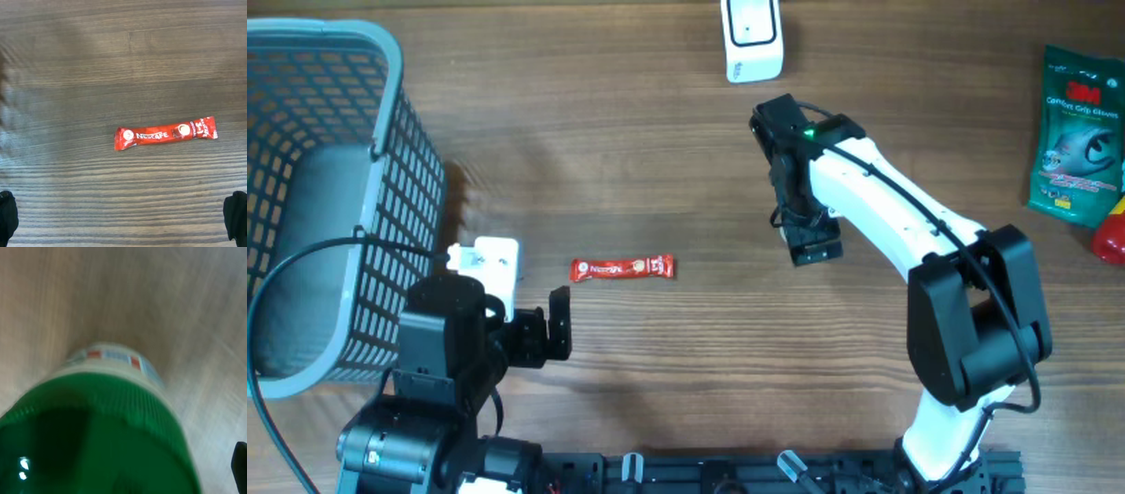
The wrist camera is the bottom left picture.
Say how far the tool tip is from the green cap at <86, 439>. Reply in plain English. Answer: 45 millimetres from the fingertips.
